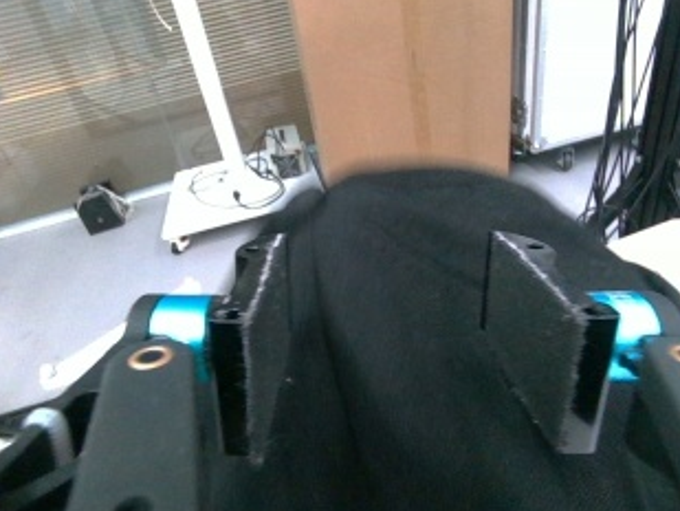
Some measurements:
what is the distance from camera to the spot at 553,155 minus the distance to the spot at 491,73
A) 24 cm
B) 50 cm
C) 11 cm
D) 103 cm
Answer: B
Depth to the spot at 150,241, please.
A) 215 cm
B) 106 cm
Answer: A
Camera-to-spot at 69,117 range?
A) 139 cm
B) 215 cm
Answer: B
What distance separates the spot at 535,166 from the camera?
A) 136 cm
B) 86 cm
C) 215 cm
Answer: C
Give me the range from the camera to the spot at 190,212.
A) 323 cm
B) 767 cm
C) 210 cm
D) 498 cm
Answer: C
